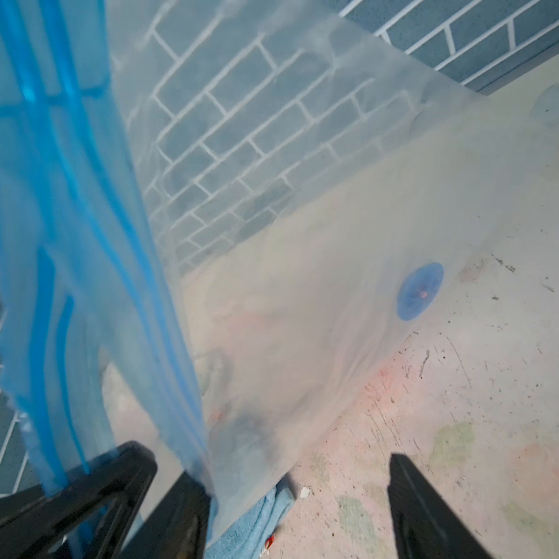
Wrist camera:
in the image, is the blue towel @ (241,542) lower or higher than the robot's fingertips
Lower.

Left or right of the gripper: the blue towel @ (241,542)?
Left.

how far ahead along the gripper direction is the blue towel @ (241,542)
13.4 cm.

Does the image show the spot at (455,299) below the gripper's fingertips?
No.

